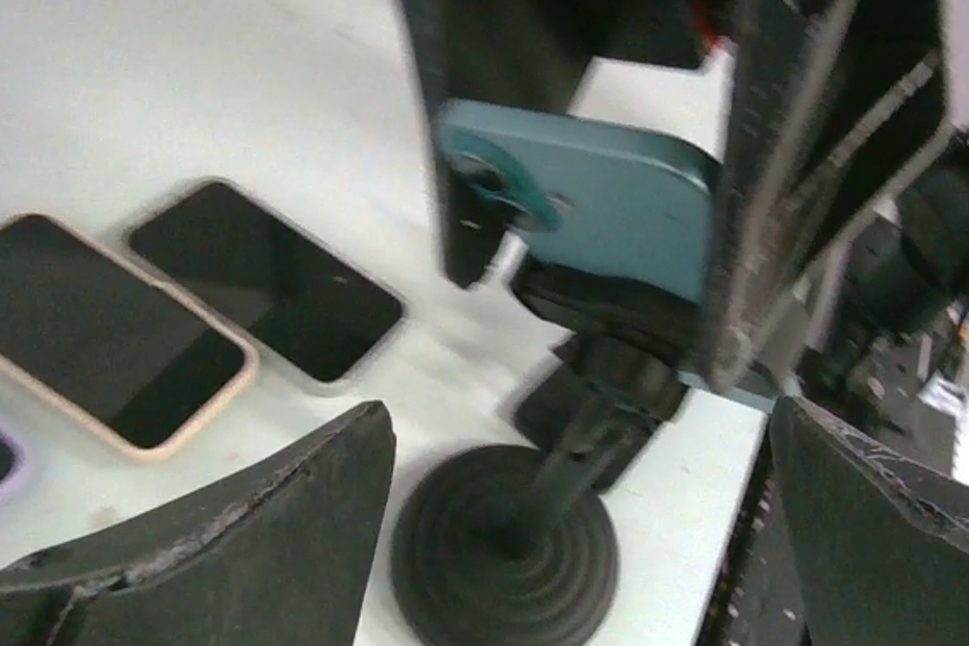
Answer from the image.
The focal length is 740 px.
If the dark phone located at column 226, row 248 gets towed away from the middle of the image, which side goes last, left or right?
right
Which half of a non-mirrored copy of this photo contains the dark phone, left or right?
left
